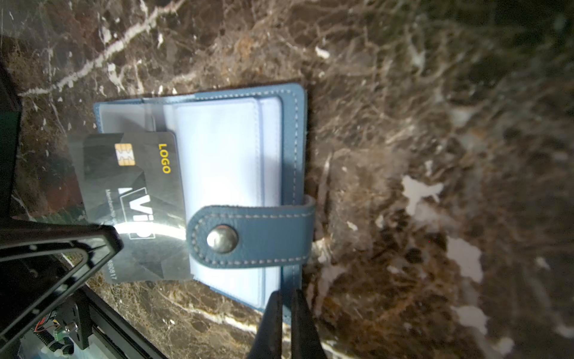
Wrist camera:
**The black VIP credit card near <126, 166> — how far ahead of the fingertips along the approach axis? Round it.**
approx. 0.04 m

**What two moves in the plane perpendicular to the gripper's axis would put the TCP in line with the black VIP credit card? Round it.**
left by 0.08 m, up by 0.05 m

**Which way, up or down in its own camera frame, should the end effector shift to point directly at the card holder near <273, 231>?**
up

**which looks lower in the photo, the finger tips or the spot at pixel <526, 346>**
the spot at pixel <526, 346>

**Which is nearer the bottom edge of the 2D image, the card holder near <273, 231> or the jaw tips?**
the jaw tips

